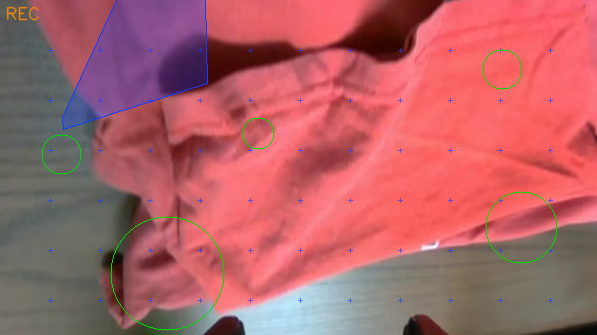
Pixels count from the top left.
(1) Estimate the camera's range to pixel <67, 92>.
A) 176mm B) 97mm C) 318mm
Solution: A
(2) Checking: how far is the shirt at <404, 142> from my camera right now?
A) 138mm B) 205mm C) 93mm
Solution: B
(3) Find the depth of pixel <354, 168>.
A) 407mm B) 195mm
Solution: B
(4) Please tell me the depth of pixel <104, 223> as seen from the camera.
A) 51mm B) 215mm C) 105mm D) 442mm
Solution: B
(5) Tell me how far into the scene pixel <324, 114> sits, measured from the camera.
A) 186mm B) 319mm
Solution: A
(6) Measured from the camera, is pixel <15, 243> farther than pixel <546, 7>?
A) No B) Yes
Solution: B
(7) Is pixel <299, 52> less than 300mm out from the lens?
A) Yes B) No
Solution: A
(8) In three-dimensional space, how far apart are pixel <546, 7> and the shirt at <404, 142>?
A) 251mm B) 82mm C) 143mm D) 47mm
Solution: B
